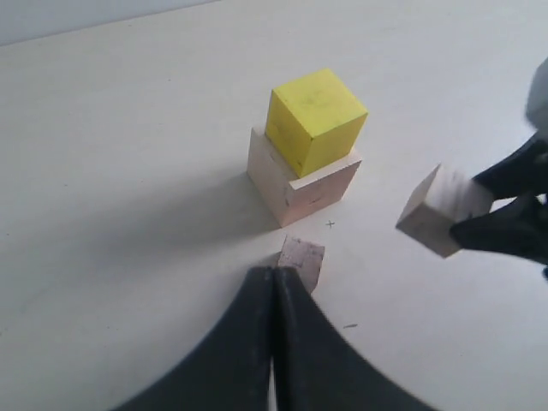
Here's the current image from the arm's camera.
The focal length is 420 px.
1. How far apart are the yellow cube seen at column 317, row 119 and the base cube seen at column 292, row 197 in real space, point to point?
(a) 82 mm
(b) 123 mm
a
2. Jaw opening for the yellow cube seen at column 317, row 119?
(a) 81 mm
(b) 153 mm
a
3. What's the range from the camera to the yellow cube seen at column 317, row 119?
(a) 971 mm
(b) 576 mm
(c) 203 mm
(d) 342 mm
d
4. How far away does the base cube seen at column 292, row 197 sit from the point where this was shot?
(a) 185 mm
(b) 389 mm
(c) 88 mm
b
